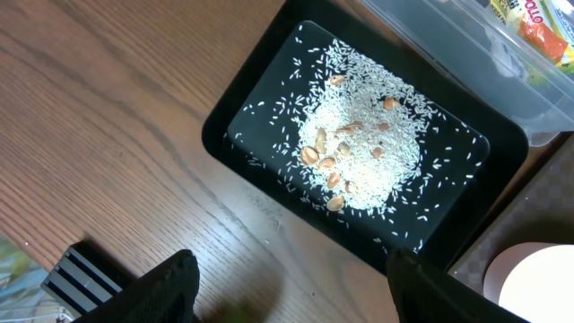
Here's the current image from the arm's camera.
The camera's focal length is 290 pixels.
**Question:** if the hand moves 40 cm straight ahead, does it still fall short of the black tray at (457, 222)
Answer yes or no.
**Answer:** No

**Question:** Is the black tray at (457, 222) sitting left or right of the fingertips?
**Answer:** Pretty sure it's right.

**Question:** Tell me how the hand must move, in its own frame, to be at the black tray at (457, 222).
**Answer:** Move the gripper 17.3 cm right, 11.4 cm down and 16.8 cm forward.

